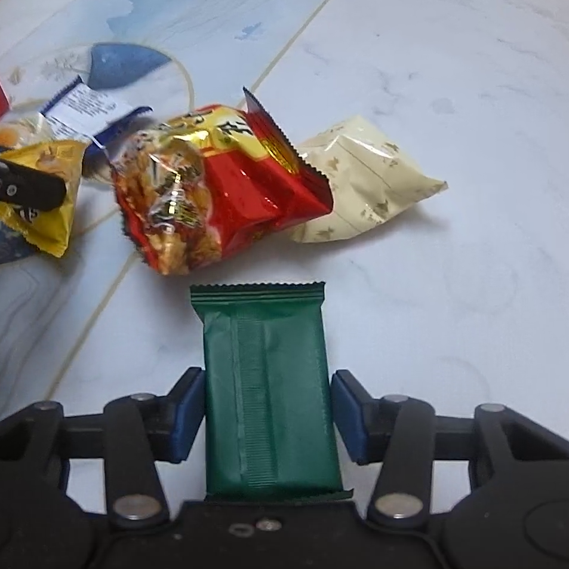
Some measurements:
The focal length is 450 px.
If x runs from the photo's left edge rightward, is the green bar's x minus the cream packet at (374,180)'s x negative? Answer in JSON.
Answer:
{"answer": "yes"}
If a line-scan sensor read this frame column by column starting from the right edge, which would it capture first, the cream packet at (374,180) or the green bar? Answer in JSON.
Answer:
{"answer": "the cream packet"}
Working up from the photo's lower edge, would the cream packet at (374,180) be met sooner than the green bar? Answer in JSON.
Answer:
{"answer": "no"}
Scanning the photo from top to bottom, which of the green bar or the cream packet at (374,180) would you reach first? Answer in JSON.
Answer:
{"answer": "the cream packet"}
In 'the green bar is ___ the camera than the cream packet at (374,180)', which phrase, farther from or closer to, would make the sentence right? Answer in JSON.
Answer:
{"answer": "closer to"}
